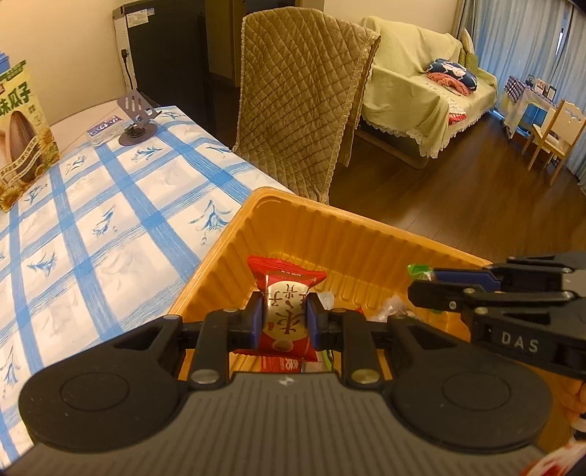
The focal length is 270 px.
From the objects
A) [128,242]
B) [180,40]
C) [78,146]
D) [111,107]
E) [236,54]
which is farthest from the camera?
[236,54]

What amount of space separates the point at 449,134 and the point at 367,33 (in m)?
1.382

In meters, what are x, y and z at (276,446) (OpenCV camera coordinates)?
(-0.002, 0.040, 0.039)

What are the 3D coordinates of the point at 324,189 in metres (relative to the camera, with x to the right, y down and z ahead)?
(0.119, -0.131, 0.831)

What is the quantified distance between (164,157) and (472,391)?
1.539ft

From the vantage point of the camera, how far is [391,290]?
27.2 centimetres

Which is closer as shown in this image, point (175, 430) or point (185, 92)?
point (175, 430)

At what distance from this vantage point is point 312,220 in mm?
266

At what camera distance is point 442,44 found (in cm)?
204.4

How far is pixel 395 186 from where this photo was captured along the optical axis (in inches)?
60.98

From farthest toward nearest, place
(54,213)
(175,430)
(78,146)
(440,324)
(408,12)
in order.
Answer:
(408,12), (78,146), (54,213), (440,324), (175,430)

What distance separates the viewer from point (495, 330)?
0.092 m

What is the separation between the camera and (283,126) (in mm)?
805

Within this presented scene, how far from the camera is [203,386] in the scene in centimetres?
5.6

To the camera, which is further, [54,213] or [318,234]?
[54,213]

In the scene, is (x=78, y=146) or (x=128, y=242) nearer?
(x=128, y=242)

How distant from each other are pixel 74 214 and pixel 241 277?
30.1 centimetres

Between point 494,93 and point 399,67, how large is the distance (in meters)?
2.204

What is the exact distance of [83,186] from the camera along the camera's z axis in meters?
0.368

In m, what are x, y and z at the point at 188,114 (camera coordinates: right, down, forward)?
(-0.380, -0.458, 0.956)

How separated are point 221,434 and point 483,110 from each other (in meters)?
3.636

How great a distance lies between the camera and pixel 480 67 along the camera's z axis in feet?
8.577

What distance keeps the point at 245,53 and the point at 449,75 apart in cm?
212.4
